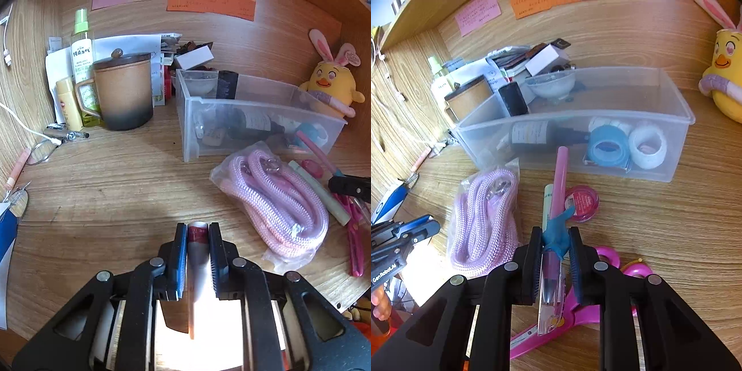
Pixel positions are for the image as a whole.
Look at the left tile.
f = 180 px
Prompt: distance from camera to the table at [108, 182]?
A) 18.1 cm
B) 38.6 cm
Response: A) 18.1 cm

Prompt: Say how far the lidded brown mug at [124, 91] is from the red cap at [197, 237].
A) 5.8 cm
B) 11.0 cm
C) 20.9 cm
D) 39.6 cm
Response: C) 20.9 cm

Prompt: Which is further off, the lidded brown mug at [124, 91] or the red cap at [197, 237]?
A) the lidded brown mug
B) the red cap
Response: A) the lidded brown mug

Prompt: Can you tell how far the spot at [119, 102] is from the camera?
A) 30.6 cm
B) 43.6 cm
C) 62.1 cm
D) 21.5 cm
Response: D) 21.5 cm

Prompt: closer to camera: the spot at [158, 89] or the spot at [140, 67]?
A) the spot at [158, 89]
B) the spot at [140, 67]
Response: B) the spot at [140, 67]

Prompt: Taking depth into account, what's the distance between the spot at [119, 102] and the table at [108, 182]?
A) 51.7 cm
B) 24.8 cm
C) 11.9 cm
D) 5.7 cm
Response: C) 11.9 cm

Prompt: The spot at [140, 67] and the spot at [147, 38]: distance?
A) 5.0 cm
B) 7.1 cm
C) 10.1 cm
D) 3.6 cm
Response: B) 7.1 cm

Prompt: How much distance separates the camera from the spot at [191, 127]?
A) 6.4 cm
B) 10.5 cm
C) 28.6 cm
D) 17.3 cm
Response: D) 17.3 cm

